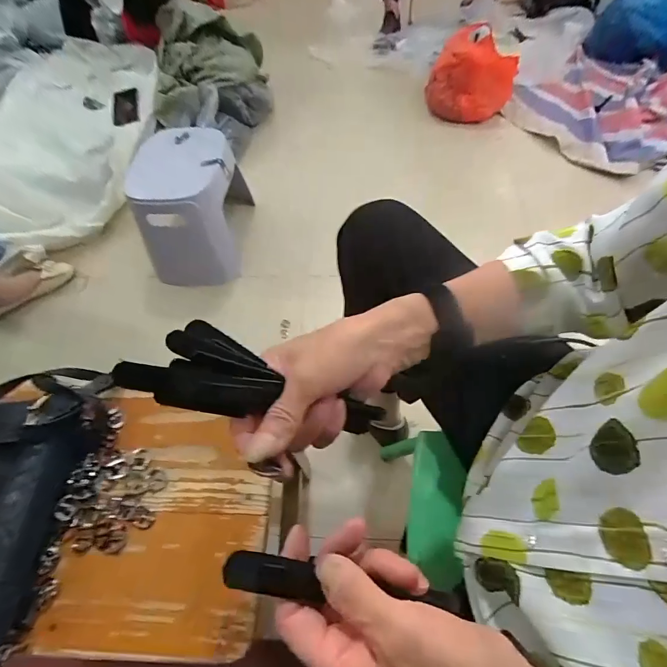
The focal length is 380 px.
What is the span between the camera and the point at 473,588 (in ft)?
1.04

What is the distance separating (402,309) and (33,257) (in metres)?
1.09

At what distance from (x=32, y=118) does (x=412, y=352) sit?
55.85 inches

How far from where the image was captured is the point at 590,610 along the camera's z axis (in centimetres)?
23.3

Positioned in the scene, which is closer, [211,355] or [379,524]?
[211,355]

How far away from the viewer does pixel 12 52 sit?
1.51 m

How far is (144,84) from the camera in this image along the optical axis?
3.804 feet

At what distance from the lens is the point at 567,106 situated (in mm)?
1314

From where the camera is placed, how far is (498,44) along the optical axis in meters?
1.50

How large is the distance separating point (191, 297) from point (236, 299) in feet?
0.39

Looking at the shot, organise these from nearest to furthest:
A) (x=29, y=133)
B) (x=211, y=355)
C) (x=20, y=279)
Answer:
(x=211, y=355) → (x=20, y=279) → (x=29, y=133)

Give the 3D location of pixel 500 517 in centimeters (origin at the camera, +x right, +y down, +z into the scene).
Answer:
(13.1, 14.4, 29.7)

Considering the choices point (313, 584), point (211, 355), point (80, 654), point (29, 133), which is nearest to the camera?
point (313, 584)

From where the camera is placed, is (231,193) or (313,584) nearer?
(313,584)

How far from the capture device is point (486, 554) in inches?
11.44

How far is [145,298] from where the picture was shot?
41.24 inches

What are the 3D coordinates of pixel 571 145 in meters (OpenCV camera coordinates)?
(0.727, -0.576, 1.164)

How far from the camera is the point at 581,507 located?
0.25 metres

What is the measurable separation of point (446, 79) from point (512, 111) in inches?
10.37

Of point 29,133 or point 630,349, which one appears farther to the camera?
point 29,133

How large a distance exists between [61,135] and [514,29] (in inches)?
68.30

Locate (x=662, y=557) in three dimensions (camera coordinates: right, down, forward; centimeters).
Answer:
(17.5, 11.9, 20.3)

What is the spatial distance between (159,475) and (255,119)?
55.03 inches
